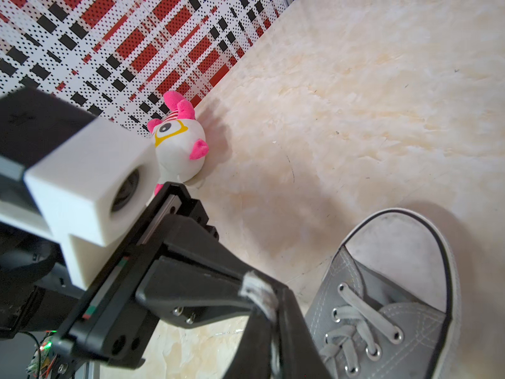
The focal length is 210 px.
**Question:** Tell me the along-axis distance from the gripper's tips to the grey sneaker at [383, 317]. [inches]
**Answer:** 0.9 inches

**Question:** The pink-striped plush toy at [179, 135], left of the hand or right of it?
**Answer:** left

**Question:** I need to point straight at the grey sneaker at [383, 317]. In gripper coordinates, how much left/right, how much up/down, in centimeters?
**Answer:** right: 6.9 centimeters, down: 4.2 centimeters

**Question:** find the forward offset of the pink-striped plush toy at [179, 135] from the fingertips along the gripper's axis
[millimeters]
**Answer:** 287 millimeters

